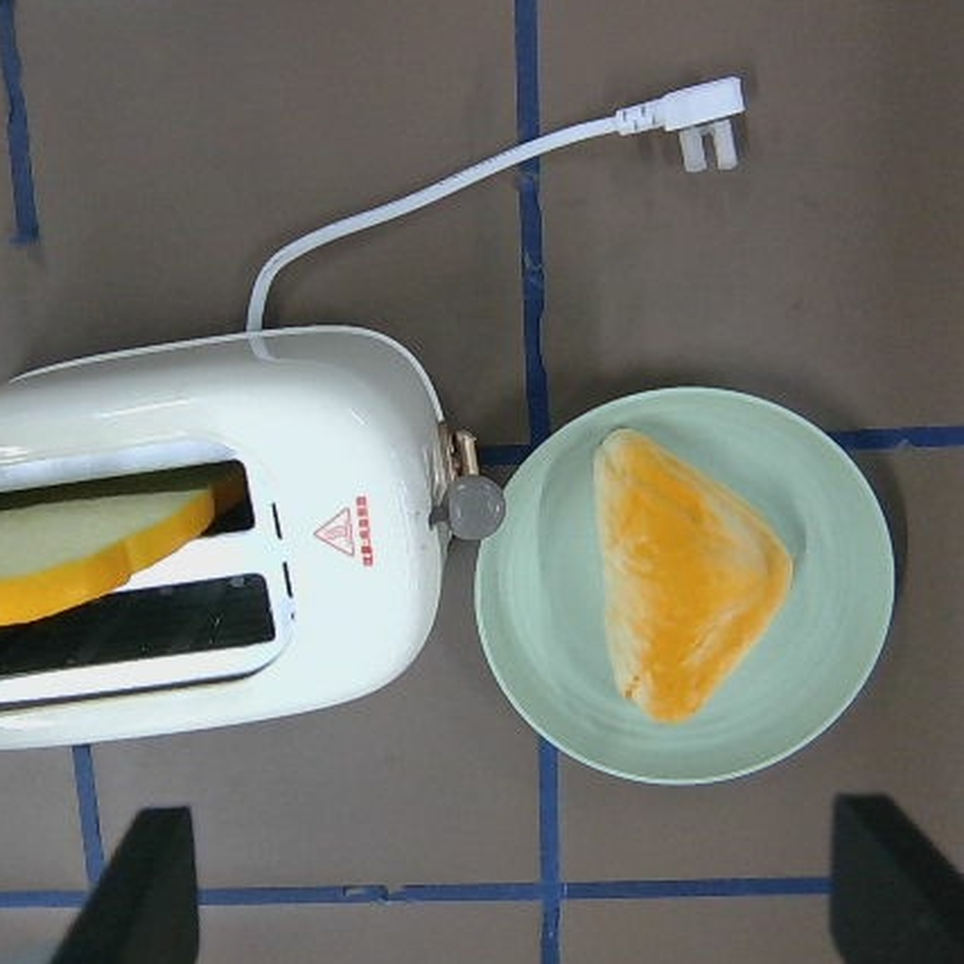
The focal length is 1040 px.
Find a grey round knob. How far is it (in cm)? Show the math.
Location: (472, 500)
Opposite edges: (474, 475), (474, 538)
Apparent size = 538 - 475 = 63 px
True size ~ 2.4 cm
Depth = focal length * true size / apparent size = 1040 * 2.4 / 63 = 39.6 cm
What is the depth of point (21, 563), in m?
0.312
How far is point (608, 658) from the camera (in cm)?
52.5
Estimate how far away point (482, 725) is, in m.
0.540
